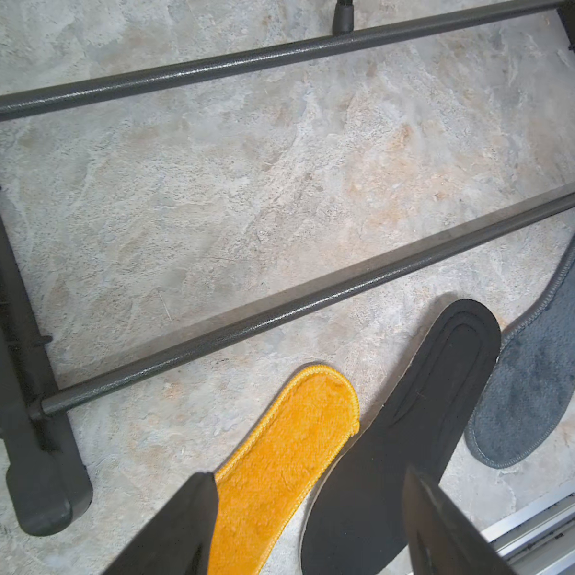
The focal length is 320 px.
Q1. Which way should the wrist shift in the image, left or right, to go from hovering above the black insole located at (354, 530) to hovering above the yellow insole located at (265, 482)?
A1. left

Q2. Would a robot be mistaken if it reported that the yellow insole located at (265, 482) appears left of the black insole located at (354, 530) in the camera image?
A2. no

